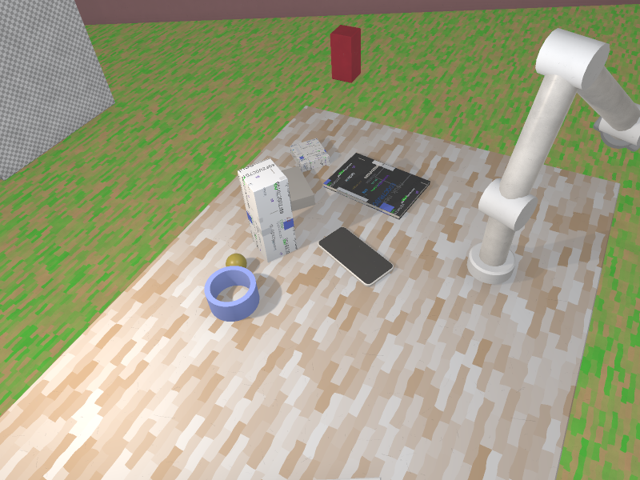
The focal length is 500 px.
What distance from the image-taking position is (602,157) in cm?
219.9

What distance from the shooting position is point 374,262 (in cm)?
101.6

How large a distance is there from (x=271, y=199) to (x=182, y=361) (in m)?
0.332

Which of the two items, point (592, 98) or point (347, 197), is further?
point (347, 197)

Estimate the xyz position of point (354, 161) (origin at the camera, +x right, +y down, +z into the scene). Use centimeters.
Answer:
(8.4, -19.4, 124.1)

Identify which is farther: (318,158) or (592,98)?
(318,158)

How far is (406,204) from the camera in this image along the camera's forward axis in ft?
3.690

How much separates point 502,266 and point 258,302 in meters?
0.468

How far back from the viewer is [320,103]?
2627 millimetres

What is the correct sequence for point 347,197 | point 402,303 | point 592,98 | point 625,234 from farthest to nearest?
point 625,234, point 347,197, point 402,303, point 592,98

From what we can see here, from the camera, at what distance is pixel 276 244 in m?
1.021

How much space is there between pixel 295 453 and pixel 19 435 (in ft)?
1.484

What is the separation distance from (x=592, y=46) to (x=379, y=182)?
1.832 feet

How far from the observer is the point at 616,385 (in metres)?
1.485

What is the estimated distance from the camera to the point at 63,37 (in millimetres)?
2362

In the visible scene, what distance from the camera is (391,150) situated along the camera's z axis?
1.278m

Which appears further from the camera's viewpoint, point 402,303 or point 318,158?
point 318,158

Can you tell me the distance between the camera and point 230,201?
1182 millimetres

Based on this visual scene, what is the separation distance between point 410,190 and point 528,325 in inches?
15.79

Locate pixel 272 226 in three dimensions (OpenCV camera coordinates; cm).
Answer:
(-9.3, -2.7, 98.1)

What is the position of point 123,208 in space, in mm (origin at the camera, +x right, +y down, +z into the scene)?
(-837, -135, 2151)

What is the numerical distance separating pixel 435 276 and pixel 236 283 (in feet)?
1.293

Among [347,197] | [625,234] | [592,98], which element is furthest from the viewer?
[625,234]
